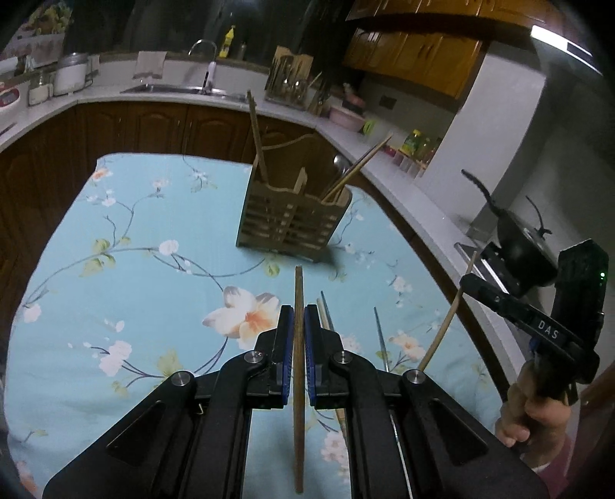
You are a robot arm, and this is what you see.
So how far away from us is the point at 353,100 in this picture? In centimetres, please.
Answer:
Approx. 145.6 cm.
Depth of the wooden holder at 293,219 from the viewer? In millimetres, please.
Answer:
Approx. 350 mm.
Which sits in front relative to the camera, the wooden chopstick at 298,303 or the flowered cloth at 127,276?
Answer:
The wooden chopstick.
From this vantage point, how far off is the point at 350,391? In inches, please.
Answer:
Approx. 2.5 in.
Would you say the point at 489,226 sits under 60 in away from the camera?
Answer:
Yes.
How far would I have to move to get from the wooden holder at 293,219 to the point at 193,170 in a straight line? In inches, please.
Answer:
Approx. 12.3 in.
